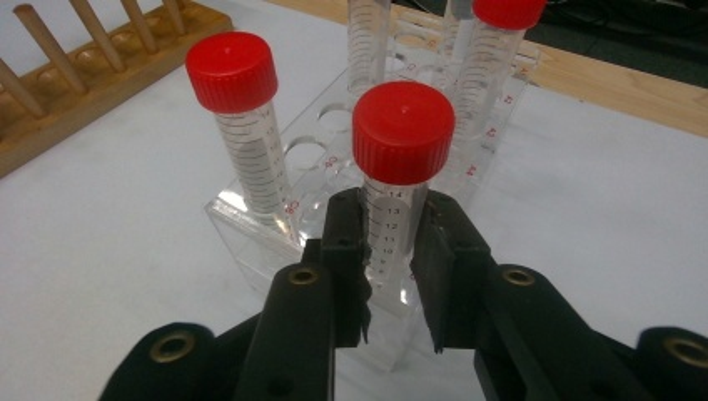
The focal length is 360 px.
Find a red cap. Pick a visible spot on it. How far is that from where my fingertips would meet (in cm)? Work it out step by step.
Where the fingertips would meet: at (382, 221), depth ≈ 11.2 cm
Red cap: at (404, 114), depth ≈ 5.9 cm
Ahead = object depth - fingertip depth = 5.9 - 11.2 = -5.3 cm
Right of the fingertips ≈ 0.0 cm
Down from the fingertips ≈ -2.0 cm
Distance = √(ahead² + right² + down²) = √((-5.3)² + 0.0² + (-2.0)²) = 5.7 cm
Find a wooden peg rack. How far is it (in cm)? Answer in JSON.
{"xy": [50, 107], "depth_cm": 24.6}
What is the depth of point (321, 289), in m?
0.07
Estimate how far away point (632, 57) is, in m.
1.33
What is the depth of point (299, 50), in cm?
31.1
